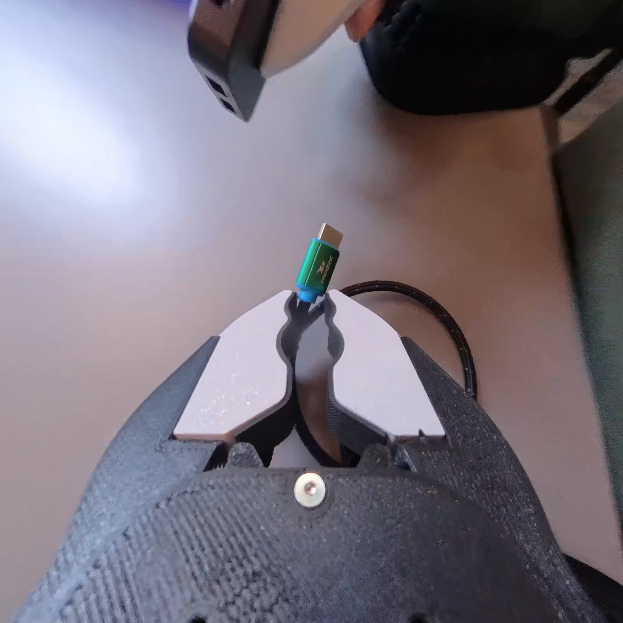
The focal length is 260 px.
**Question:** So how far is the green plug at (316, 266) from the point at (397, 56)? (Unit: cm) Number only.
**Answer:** 20.2

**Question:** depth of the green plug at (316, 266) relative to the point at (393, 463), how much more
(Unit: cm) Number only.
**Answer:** 6.7

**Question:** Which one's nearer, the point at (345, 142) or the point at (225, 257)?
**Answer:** point at (225, 257)

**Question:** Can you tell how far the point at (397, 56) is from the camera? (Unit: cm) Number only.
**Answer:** 20.4

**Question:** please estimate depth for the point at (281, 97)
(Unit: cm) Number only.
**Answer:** 20.7

